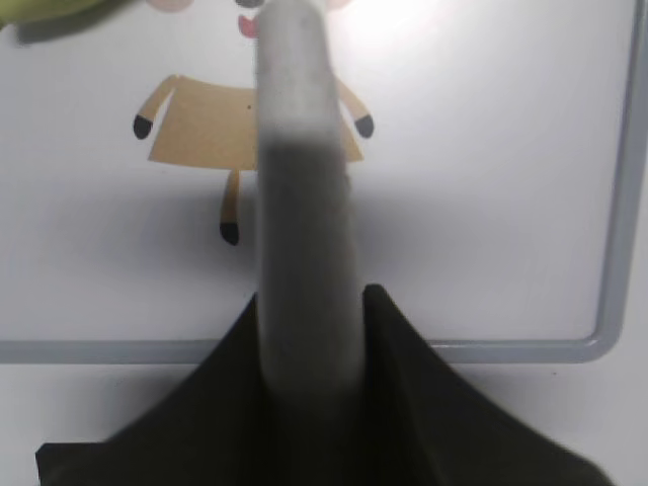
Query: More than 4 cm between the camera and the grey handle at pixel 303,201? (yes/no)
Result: yes
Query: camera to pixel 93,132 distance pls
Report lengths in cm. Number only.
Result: 14.3
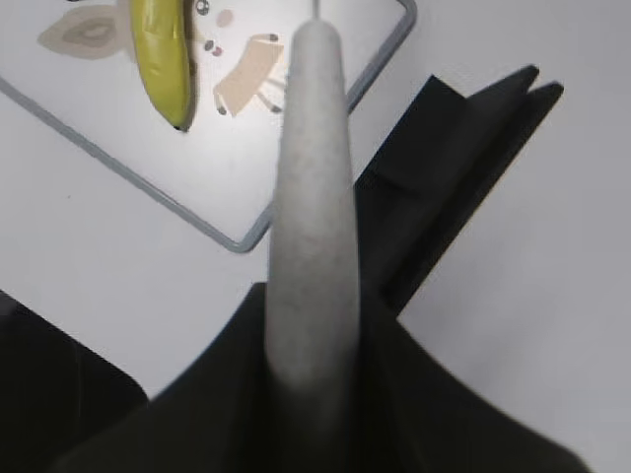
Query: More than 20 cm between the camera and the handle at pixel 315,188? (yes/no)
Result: no
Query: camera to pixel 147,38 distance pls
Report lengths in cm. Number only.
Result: 31.0
